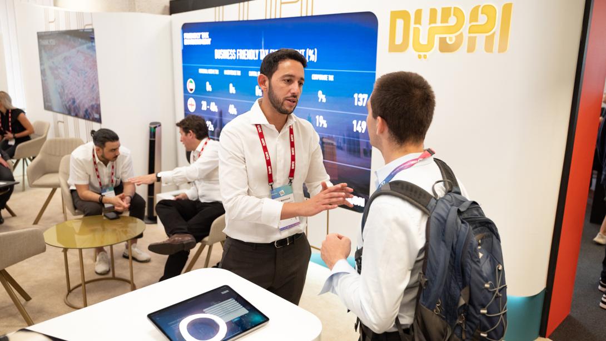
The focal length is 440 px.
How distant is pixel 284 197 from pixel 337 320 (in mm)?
1561

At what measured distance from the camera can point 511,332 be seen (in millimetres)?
2938

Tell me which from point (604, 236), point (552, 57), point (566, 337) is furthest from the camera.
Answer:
point (604, 236)

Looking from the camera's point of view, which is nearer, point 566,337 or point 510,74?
point 510,74

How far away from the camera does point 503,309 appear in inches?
50.5

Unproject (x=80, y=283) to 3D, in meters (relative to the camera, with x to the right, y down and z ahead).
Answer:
(-1.90, 0.97, 3.74)

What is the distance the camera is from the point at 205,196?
374 centimetres

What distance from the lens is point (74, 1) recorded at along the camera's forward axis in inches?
219

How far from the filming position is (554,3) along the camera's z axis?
2.41 m

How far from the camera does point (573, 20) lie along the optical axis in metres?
2.45

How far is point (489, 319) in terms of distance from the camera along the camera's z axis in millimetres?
1247

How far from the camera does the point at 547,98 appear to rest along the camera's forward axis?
2535 mm

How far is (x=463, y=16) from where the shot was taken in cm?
272

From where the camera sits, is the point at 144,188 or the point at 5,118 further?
the point at 5,118

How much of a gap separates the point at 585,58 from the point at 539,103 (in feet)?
1.13

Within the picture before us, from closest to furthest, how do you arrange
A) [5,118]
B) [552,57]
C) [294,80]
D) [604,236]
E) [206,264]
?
1. [294,80]
2. [552,57]
3. [206,264]
4. [604,236]
5. [5,118]

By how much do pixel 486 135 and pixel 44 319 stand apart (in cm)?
335

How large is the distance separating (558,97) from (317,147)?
1.46 m

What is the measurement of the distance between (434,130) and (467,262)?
1914 millimetres

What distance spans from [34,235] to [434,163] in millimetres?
2844

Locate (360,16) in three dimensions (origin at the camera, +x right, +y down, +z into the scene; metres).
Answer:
(0.44, -1.16, 3.32)

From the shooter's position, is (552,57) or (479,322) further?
(552,57)

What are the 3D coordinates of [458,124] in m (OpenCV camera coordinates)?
(1.02, -0.30, 2.88)
